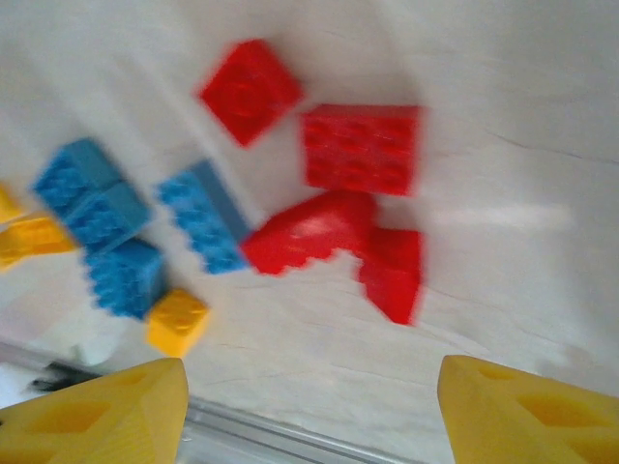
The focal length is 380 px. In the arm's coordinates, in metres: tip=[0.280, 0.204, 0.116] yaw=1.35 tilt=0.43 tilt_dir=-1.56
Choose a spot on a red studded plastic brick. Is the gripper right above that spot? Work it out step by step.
Red studded plastic brick: pixel (360, 147)
Going straight down, the gripper lands at: (403, 198)
Gap right in the image: about -0.015 m
Gap up in the image: about 0.029 m
Image right, in the arm's axes = (cos(yaw), sin(yaw)) = (cos(1.35), sin(1.35)) = (0.219, 0.976)
Image up, in the arm's axes = (-sin(yaw), cos(yaw)) = (-0.976, 0.219)
Move = gap right * image right + gap up * image up = -0.015 * (0.219, 0.976) + 0.029 * (-0.976, 0.219) = (-0.032, -0.008) m
Goal = tip + move = (0.280, 0.204) + (-0.032, -0.008) = (0.248, 0.196) m
Distance to move = sqrt((-0.032)^2 + (-0.008)^2) = 0.033 m
Lined up (within 0.02 m)? 0.033 >= 0.02, so no
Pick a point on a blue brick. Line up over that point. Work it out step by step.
Blue brick: pixel (207, 215)
Going straight down, the gripper lands at: (403, 198)
Gap right in the image: about -0.098 m
Gap up in the image: about -0.020 m
Image right, in the arm's axes = (cos(yaw), sin(yaw)) = (cos(1.35), sin(1.35)) = (0.219, 0.976)
Image up, in the arm's axes = (-sin(yaw), cos(yaw)) = (-0.976, 0.219)
Move = gap right * image right + gap up * image up = -0.098 * (0.219, 0.976) + (-0.020) * (-0.976, 0.219) = (-0.002, -0.100) m
Goal = tip + move = (0.280, 0.204) + (-0.002, -0.100) = (0.278, 0.104) m
Distance to move = sqrt((-0.002)^2 + (-0.100)^2) = 0.100 m
Lined up to begin with (within 0.02 m)? 0.100 >= 0.02, so no
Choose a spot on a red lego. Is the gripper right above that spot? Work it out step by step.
Red lego: pixel (252, 89)
Going straight down, the gripper lands at: (403, 198)
Gap right in the image: about -0.061 m
Gap up in the image: about 0.048 m
Image right, in the arm's axes = (cos(yaw), sin(yaw)) = (cos(1.35), sin(1.35)) = (0.219, 0.976)
Image up, in the arm's axes = (-sin(yaw), cos(yaw)) = (-0.976, 0.219)
Move = gap right * image right + gap up * image up = -0.061 * (0.219, 0.976) + 0.048 * (-0.976, 0.219) = (-0.060, -0.049) m
Goal = tip + move = (0.280, 0.204) + (-0.060, -0.049) = (0.220, 0.155) m
Distance to move = sqrt((-0.060)^2 + (-0.049)^2) = 0.077 m
Lined up (within 0.02 m)? 0.077 >= 0.02, so no
